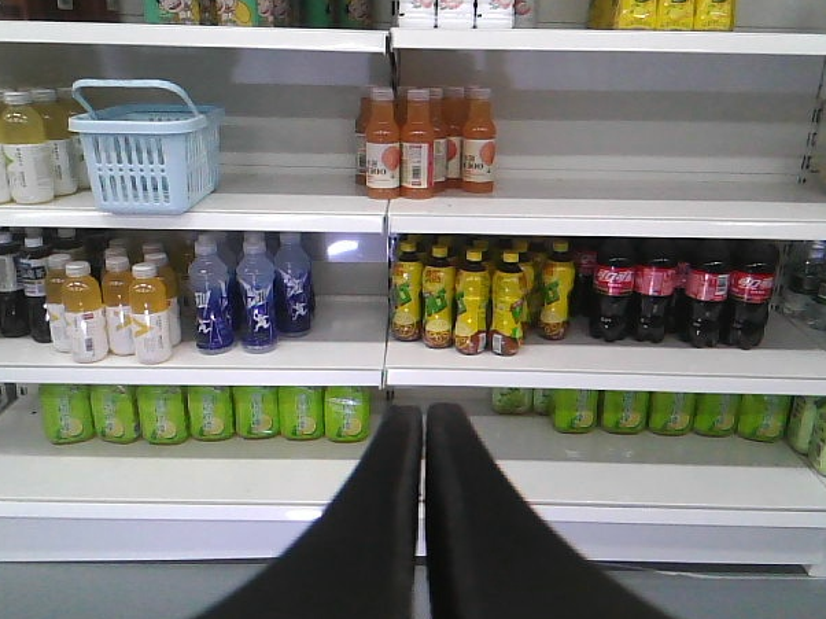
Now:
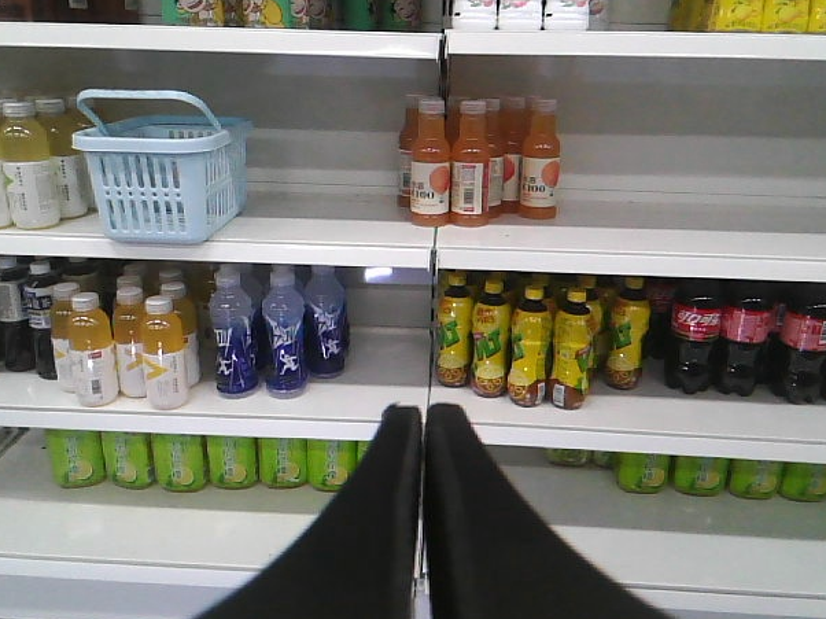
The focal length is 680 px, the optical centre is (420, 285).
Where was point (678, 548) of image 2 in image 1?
[603, 475]
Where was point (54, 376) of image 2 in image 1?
[48, 339]
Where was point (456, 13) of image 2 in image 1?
[401, 13]
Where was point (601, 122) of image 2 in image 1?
[532, 109]
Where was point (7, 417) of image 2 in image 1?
[6, 374]
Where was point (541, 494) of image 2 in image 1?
[487, 437]
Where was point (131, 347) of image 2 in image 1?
[119, 310]
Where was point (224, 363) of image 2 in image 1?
[203, 322]
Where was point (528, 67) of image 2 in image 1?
[465, 60]
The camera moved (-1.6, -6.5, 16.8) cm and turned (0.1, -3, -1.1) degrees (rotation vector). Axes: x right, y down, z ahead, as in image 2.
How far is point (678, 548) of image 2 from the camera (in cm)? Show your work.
Match in image 1: (603, 475)
Lens distortion: small
Without the rotation = (603, 475) rotated by (-0.1, 3, 1.1) degrees = (638, 483)
Parallax in y = 483 − 548 = -65 px
Pixels from centre = 483 − 285 = 198 px
Depth = (focal length × move down − pixels from centre × move ahead) ÷ parallax = (680 × (-6.5) − 198 × 16.8) ÷ (-65) = (-4420 − 3326.4) ÷ (-65) = -7746.4 ÷ (-65) = 119.2 cm
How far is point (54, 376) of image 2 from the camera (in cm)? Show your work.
Match in image 1: (48, 339)
Lens distortion: small
Without the rotation = (48, 339) rotated by (-0.1, 3, 1.1) degrees = (92, 332)
Parallax in y = 332 − 376 = -44 px
Pixels from centre = 332 − 285 = 47 px
Depth = (focal length × move down − pixels from centre × move ahead) ÷ parallax = (680 × (-6.5) − 47 × 16.8) ÷ (-44) = (-4420 − 789.6) ÷ (-44) = -5209.6 ÷ (-44) = 118.4 cm
